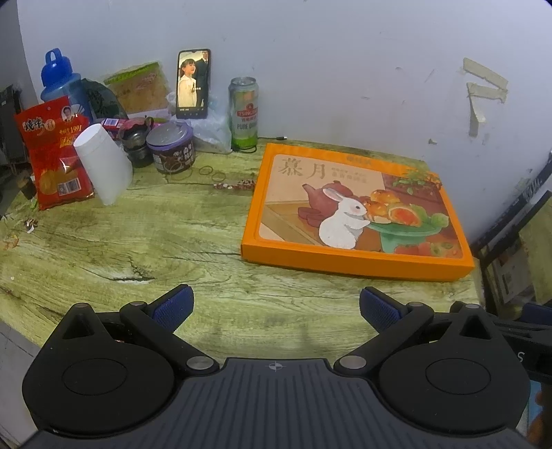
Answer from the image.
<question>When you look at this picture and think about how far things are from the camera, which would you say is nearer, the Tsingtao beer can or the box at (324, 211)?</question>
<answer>The box</answer>
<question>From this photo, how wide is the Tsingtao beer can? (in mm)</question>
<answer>57mm</answer>
